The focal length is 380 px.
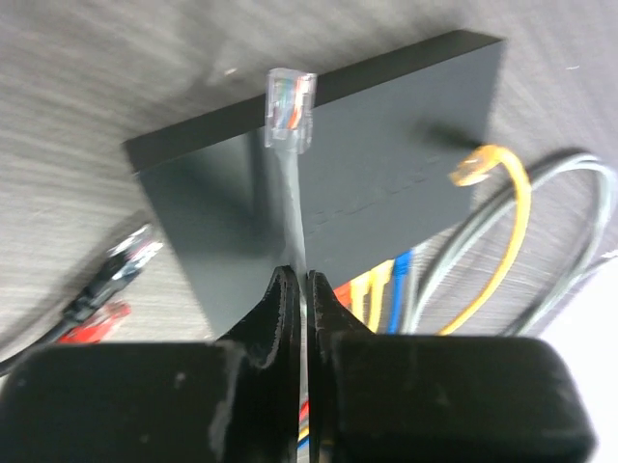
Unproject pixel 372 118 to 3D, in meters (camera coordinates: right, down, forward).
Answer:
(0.024, -0.044, 0.145)

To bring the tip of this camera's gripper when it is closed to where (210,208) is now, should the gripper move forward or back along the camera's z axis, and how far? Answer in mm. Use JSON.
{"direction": "back", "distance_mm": 18}

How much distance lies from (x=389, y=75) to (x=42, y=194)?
12.9cm

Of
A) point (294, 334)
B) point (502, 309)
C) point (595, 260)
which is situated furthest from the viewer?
point (595, 260)

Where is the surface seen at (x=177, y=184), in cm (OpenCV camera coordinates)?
(-4.2, -1.5, 12.0)

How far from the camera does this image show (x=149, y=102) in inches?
4.96

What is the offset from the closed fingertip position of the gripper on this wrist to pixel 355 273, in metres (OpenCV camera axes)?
(0.027, 0.002, 0.047)

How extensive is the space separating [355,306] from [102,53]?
0.19 m

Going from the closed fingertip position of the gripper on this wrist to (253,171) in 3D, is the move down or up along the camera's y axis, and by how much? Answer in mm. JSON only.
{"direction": "up", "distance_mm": 40}

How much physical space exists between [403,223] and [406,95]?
0.221 feet

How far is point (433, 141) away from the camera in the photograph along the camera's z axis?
171mm

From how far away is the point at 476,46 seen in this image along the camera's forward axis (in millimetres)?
155

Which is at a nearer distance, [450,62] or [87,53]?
[87,53]

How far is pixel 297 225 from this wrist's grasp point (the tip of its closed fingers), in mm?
22

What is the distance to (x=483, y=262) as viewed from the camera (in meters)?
0.33

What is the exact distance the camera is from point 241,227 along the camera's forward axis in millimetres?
142

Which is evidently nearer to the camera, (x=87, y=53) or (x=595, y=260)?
(x=87, y=53)

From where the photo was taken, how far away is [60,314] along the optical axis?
15.1 cm

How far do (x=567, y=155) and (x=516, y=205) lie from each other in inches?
2.27

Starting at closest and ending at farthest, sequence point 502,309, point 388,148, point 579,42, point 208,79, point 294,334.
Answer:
1. point 294,334
2. point 208,79
3. point 388,148
4. point 579,42
5. point 502,309

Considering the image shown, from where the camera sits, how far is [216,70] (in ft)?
0.43

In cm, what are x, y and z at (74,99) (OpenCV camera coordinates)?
(-7.2, -4.1, 11.5)

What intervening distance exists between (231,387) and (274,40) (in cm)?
13.2

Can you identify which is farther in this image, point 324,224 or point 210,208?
point 324,224

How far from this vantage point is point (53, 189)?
126mm

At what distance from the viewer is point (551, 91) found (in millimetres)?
241

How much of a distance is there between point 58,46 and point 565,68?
27.0 centimetres
